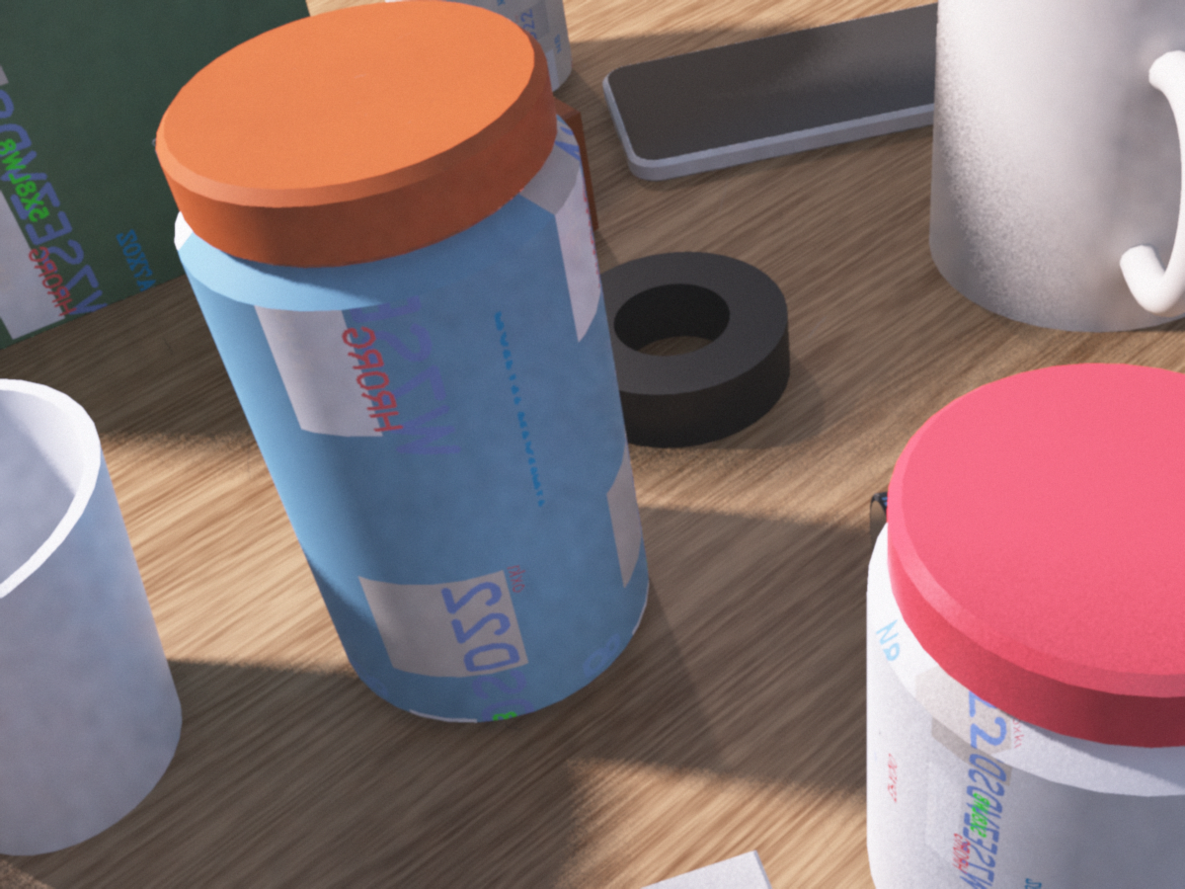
Compared with the phone at (776, 95), is the jar at (420, 345) farther from the camera? No.
Depth of point (678, 303) minus depth of point (1156, 772)? Report lengths in centimetres. Around 21 cm.
which of point (990, 709) and point (1006, 76) does the camera see from farther away Point (1006, 76).
Point (322, 525) — depth? Report lengths in centimetres. Around 26 cm.
Is it point (810, 321) or point (928, 39) that's farther from the camera? Point (928, 39).
What is the true 3D distance from the jar at (420, 345) to point (322, 525)? Report lengths in centimetres. Around 5 cm.
